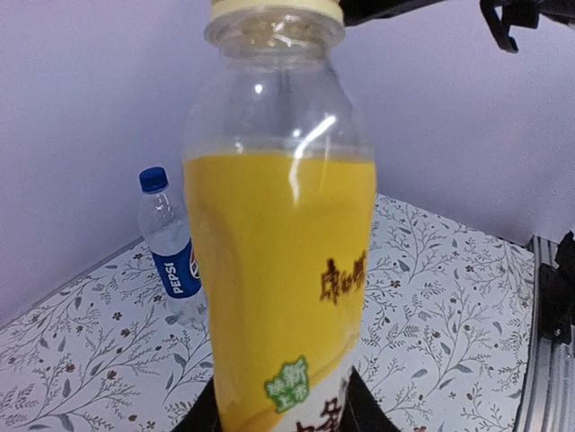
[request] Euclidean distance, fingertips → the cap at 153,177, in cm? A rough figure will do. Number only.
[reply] 27
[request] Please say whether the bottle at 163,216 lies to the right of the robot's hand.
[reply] no
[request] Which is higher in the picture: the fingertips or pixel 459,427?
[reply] the fingertips
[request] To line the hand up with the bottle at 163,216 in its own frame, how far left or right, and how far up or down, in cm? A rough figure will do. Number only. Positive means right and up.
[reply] -14, -6
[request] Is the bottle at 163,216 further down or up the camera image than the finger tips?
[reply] up
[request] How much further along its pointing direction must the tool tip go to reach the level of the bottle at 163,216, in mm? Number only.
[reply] 225
